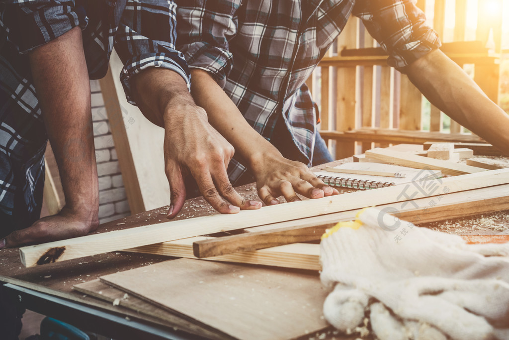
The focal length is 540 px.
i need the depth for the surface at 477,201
0.699 m.

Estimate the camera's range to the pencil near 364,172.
0.897 m.

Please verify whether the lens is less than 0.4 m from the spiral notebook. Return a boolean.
False

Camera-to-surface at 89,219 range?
0.706 m.

